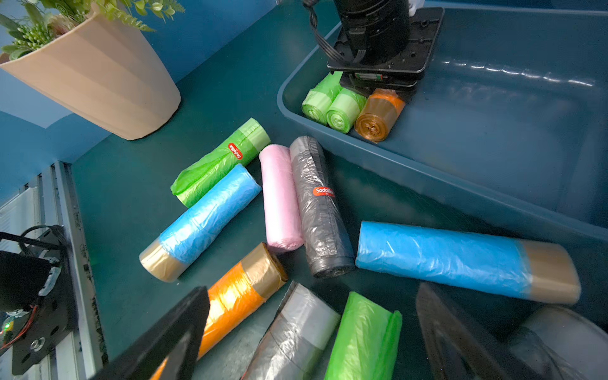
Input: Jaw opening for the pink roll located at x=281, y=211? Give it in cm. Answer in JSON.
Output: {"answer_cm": 4.0}
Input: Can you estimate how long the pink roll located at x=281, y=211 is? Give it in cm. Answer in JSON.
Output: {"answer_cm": 13.5}
